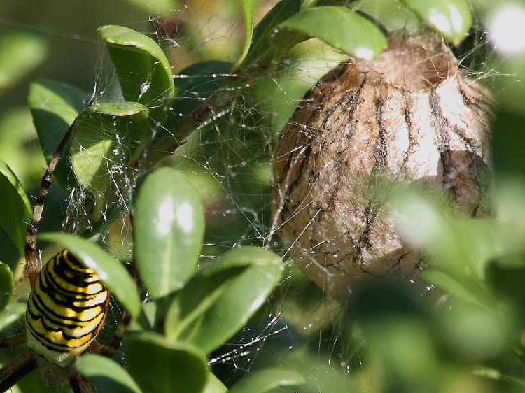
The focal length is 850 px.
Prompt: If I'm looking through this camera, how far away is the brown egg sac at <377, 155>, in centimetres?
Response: Approximately 10.9 cm.

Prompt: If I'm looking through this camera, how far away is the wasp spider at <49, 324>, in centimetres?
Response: Approximately 12.0 cm.

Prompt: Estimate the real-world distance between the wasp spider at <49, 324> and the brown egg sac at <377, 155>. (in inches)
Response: Approximately 2.0 in.

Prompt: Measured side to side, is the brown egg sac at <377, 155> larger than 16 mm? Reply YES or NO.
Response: YES.

